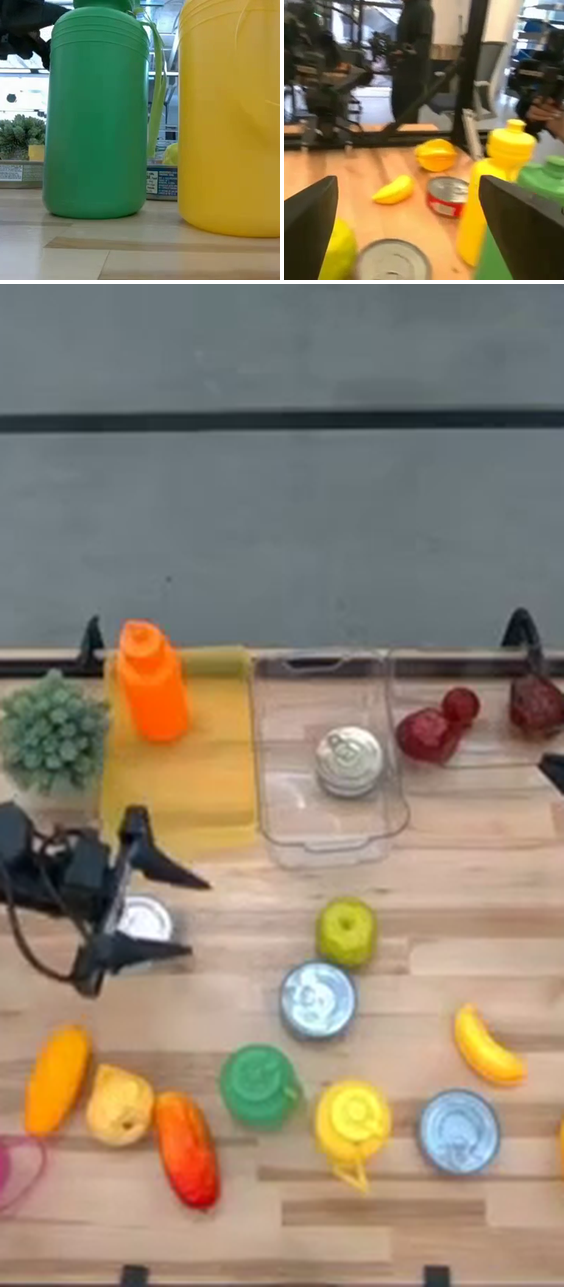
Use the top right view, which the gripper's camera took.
Prompt: To center the gripper on the yellow-green apple at pixel column 336, row 249, go left or right?
Response: Left

Prompt: In the end effector frame, what up/down move lines me up with the banana at pixel column 395, row 189? Give it in centimeters.
Response: 17.6 cm down

Prompt: What is the depth value of the yellow-green apple at pixel column 336, row 249? Give it in centimeters.
Response: ~27.2 cm

Prompt: Which vertical way does the arm shift, in its camera's picture, to aim straight at the yellow-green apple at pixel column 336, row 249?
Response: Down

Prompt: How far should I advance the hand so its fingertips are level with the banana at pixel column 395, row 189? Give it in centimeters.
Response: ~29.6 cm

